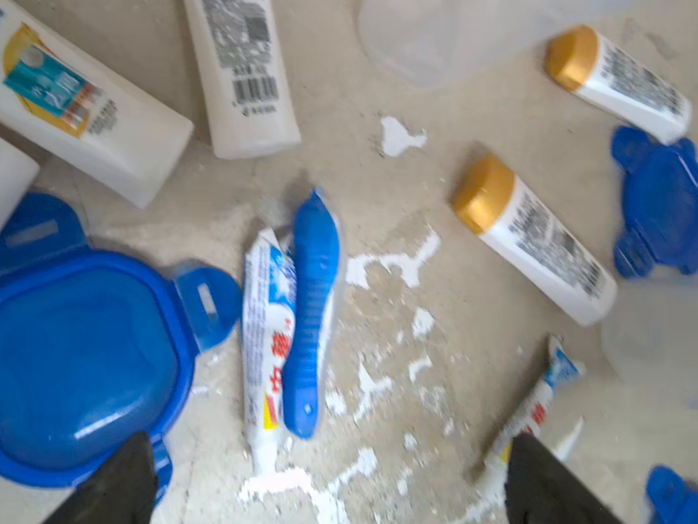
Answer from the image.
Does the blue-white toothbrush at <312, 313> lie closer than 7 cm to the tips of the claw? Yes or no?
no
Teleop check — nudging the hand 3 cm forward, would it still be short of the blue lid at <68, 361>? Yes or no?
yes
How far must I translate sideways so my jaws align with the blue lid at <68, 361>? Give it in centimetres.
10.4 cm left
